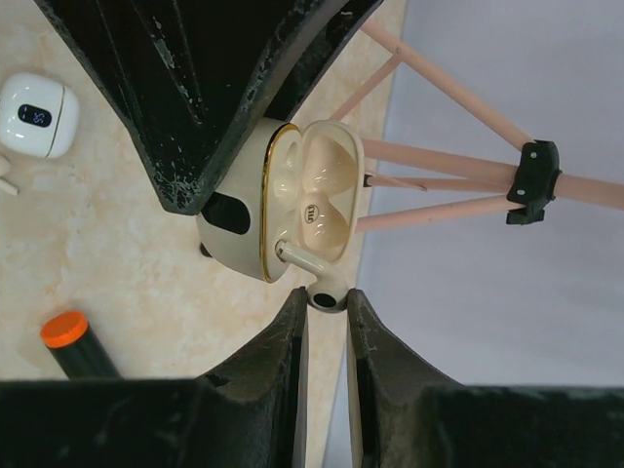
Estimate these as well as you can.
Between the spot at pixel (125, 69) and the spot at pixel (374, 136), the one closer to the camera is the spot at pixel (125, 69).
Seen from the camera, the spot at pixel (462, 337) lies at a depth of 0.64 m.
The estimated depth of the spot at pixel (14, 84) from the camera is 0.28 m.
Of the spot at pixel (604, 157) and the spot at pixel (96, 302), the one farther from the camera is the spot at pixel (604, 157).
